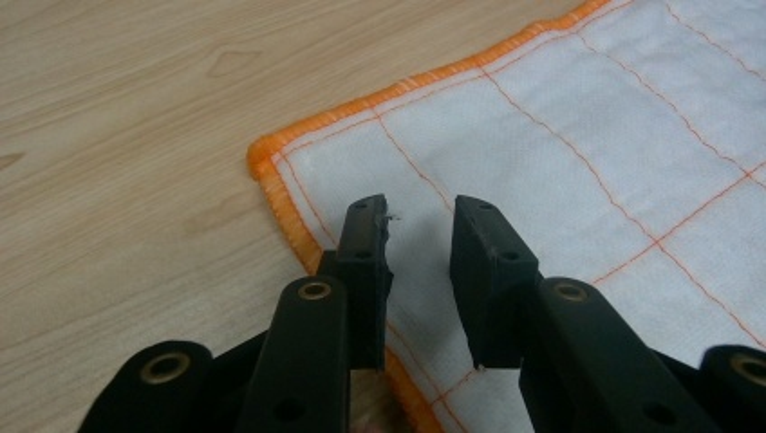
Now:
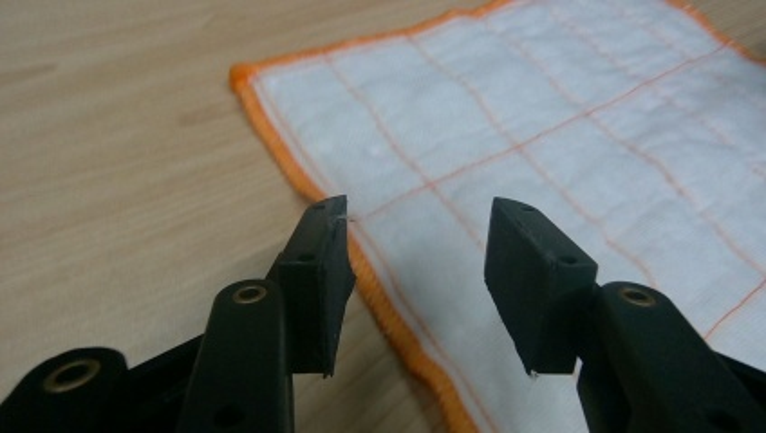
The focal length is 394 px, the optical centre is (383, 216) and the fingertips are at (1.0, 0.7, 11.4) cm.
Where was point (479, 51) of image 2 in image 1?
[582, 85]
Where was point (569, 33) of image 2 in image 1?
[702, 43]
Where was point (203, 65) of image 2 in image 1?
[211, 136]
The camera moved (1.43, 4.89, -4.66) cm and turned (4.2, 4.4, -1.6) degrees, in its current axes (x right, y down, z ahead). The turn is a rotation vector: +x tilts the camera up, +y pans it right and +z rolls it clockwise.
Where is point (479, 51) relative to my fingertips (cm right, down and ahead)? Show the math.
Match in image 1: (582, 85)
Lens distortion: small
Without the rotation = (582, 85) rotated by (-4.2, -4.4, 1.6) degrees = (545, 125)
Disparity in y = 125 - 51 = 74 px
Pixels from centre = 125 - 216 = -91 px
Depth = (focal length · move down - pixels from centre · move ahead) / disparity = (394 · 4.89 - (-91) · (-4.66)) / 74 = (1926.66 - 424.06) / 74 = 1502.6 / 74 = 20.3 cm
Right of the camera ≈ 5.0 cm
Down from the camera ≈ -8.7 cm
From the fingertips = (right, down, depth) - fingertips = (5.0, -8.7, 20.3) - (1.0, 0.7, 11.4) = (4.0, -9.4, 8.9) cm
Between the fingers? no
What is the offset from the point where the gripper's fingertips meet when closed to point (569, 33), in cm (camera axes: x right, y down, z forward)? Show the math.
Match in image 1: (702, 43)
Lens distortion: small
Without the rotation = (702, 43) rotated by (-4.2, -4.4, 1.6) degrees = (651, 93)
Disparity in x = 651 - 569 = 82 px
Pixels from centre = 651 - 383 = 268 px
Depth = (focal length · move right - pixels from centre · move ahead) / disparity = (394 · 1.43 - 268 · (-4.66)) / 82 = (563.42 - (-1248.88)) / 82 = 1812.3 / 82 = 22.1 cm
Right of the camera ≈ 10.6 cm
Down from the camera ≈ -10.4 cm
From the fingertips = (right, down, depth) - fingertips = (10.6, -10.4, 22.1) - (1.0, 0.7, 11.4) = (9.6, -11.1, 10.7) cm
Between the fingers? no
